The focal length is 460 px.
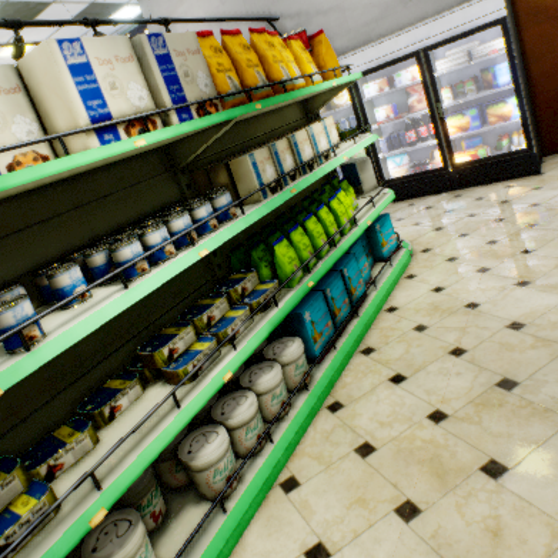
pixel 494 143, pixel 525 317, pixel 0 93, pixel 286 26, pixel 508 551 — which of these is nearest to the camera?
pixel 0 93

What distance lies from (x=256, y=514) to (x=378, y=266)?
2705 millimetres

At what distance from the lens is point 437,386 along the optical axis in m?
2.89

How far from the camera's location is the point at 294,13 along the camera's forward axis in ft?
24.0

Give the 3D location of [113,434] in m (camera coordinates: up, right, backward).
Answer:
(-0.68, -0.75, -2.06)

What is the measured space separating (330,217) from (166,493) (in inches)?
85.5

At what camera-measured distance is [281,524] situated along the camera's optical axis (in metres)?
2.31

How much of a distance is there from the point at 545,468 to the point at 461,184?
5093mm

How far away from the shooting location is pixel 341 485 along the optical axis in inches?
95.2

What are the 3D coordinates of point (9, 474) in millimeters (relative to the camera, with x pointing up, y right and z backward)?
(-705, -988, -1662)

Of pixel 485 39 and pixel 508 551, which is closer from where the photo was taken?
pixel 508 551

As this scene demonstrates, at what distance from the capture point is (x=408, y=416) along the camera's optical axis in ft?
8.95

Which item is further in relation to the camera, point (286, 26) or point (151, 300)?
point (286, 26)

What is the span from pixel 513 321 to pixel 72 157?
2.94 meters

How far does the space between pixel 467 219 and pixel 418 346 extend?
2635 mm

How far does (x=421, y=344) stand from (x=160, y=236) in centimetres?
209

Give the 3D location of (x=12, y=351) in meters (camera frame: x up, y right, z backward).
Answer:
(-0.25, -0.94, -1.56)

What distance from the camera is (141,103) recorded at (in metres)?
2.05

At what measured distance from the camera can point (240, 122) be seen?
3.58 metres

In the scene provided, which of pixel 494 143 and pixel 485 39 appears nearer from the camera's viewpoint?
pixel 485 39

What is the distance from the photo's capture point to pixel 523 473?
218cm

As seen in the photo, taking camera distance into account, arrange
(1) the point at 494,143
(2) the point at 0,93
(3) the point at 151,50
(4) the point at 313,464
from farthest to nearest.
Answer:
(1) the point at 494,143 > (4) the point at 313,464 > (3) the point at 151,50 > (2) the point at 0,93

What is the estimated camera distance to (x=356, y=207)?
4347 millimetres
